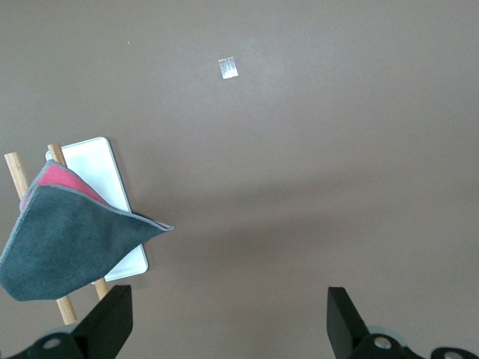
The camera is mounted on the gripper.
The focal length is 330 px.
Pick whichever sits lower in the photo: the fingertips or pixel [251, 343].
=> pixel [251, 343]
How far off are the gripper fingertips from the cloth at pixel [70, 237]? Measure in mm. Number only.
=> 363
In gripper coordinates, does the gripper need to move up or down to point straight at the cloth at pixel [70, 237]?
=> down
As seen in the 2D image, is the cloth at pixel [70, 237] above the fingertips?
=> yes
